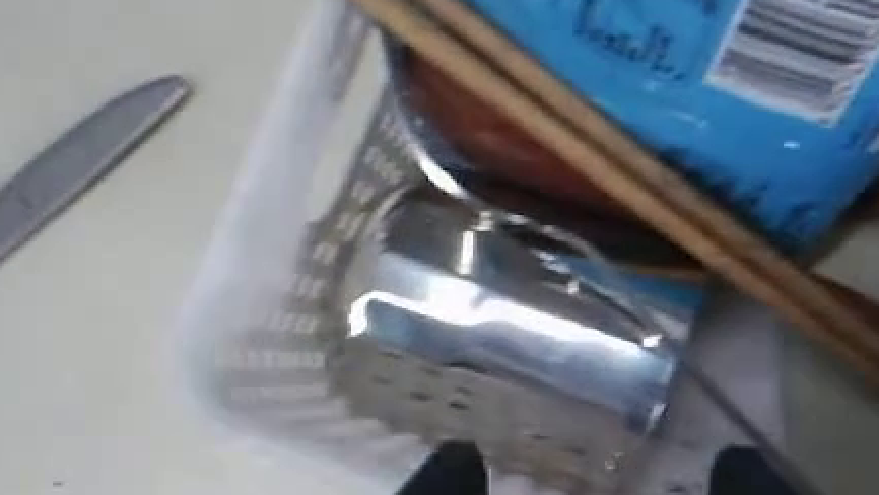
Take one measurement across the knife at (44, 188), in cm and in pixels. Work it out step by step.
Actual size: about 1.6 cm
Edge pixels: (26, 167), (61, 209)
Size in pixels = sqrt((61 - 26)^2 + (209 - 167)^2) = 55 px
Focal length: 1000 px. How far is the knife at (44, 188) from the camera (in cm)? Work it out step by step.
Depth = focal length * actual size / size in pixels = 1000 * 1.6 / 55 = 29.1 cm
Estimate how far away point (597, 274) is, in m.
0.235
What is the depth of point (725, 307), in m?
0.277
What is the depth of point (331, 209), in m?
0.289
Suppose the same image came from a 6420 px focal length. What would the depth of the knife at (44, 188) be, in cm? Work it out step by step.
Depth = focal length * actual size / size in pixels = 6420 * 1.6 / 55 = 186.8 cm
